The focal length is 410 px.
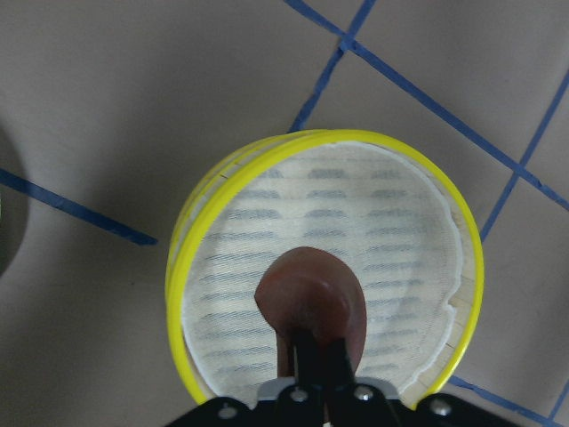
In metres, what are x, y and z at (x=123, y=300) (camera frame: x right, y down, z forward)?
(-0.139, 0.072, 0.349)

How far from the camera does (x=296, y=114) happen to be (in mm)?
369

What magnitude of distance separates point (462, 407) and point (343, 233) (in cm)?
20.1

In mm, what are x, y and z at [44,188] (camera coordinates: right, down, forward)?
(-189, -21, 320)

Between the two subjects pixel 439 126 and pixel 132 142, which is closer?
pixel 132 142

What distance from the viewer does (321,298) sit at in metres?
0.16

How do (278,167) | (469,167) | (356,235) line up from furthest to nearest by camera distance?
(469,167) → (356,235) → (278,167)

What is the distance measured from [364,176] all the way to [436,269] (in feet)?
0.33

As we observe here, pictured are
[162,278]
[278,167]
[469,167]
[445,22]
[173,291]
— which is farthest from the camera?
[469,167]

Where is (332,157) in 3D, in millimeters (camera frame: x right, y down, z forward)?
(32, -40, 285)

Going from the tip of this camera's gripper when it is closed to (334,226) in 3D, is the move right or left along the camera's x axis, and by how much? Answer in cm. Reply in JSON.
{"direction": "right", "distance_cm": 2.2}

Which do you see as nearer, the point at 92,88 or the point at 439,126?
the point at 92,88

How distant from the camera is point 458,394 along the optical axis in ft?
1.55

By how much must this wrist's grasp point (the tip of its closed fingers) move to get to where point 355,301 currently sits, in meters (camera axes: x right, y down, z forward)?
(0.015, -0.023, 0.007)

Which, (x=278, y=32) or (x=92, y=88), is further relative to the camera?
(x=278, y=32)

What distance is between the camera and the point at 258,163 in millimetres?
241

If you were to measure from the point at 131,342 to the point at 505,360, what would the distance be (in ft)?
1.37

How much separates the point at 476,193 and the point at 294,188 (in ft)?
0.82

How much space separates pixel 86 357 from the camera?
13.67 inches

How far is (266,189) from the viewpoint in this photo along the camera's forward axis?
0.909 feet

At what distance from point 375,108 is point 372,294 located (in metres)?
0.18

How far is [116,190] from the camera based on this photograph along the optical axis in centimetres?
33.5

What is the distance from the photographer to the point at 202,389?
25.3 centimetres

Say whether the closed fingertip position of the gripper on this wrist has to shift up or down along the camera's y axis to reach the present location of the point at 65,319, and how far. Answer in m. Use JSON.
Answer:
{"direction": "down", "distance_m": 0.028}

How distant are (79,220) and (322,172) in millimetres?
199

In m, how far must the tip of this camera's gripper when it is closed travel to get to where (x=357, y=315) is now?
0.03

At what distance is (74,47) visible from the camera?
1.024 feet
